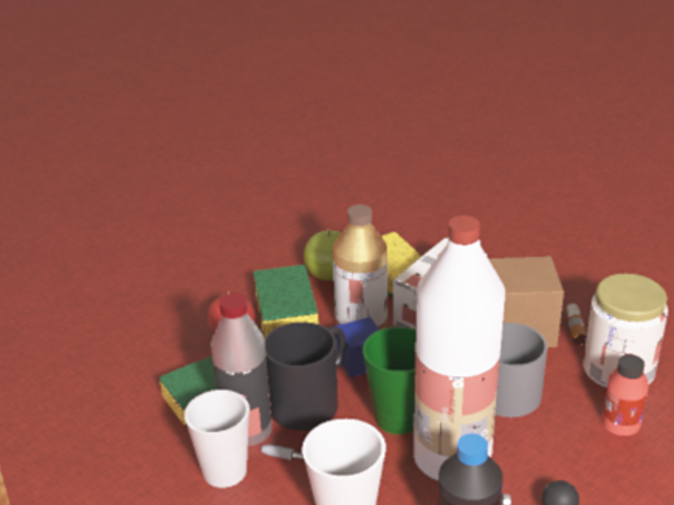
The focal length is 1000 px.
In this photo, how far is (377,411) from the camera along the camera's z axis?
1153mm

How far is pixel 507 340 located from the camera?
47.72 inches

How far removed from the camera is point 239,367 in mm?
1087

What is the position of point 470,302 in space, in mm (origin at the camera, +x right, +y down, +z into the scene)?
(130, 49, 963)

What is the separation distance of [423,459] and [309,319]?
28.6 centimetres

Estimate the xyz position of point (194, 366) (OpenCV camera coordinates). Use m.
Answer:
(-0.174, 0.140, 1.227)

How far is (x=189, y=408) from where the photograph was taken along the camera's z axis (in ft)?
3.539

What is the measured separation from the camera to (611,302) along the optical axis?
1.156m

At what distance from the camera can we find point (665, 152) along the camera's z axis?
170.8 cm

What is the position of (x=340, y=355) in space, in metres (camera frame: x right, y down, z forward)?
(0.004, 0.127, 1.223)

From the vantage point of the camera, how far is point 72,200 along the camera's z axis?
1.625m

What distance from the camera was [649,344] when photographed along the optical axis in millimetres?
1164

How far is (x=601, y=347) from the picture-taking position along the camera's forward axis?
3.881 feet
